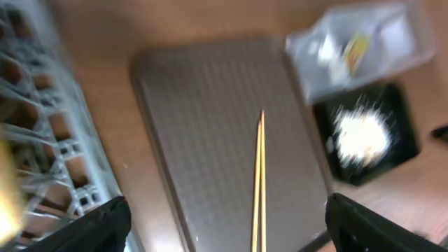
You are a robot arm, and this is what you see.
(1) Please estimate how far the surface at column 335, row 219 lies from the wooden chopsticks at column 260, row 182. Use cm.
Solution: 31.6 centimetres
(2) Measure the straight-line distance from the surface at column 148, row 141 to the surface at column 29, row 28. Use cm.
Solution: 20.8 centimetres
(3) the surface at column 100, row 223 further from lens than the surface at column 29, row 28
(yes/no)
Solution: No
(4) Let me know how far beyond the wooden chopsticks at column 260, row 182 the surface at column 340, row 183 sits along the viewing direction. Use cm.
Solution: 6.4 centimetres
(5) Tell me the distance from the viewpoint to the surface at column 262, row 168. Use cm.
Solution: 40.4 centimetres
